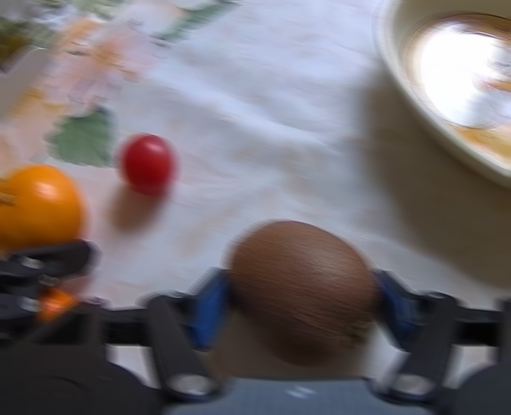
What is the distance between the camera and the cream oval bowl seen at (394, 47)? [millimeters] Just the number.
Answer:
187
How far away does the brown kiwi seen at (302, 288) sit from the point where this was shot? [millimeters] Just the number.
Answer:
112
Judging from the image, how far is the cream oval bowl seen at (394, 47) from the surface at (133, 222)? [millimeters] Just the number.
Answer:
174
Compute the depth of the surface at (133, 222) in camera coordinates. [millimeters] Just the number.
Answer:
191
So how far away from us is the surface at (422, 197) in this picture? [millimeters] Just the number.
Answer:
171
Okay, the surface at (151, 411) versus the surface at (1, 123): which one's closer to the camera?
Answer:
surface at (151, 411)
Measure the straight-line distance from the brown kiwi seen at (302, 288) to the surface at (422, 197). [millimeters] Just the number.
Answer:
95
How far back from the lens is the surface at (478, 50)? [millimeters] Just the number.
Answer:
202
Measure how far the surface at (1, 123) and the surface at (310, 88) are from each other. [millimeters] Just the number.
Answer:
237
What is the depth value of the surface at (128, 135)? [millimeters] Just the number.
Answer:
219
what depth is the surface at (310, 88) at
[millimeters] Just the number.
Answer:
213
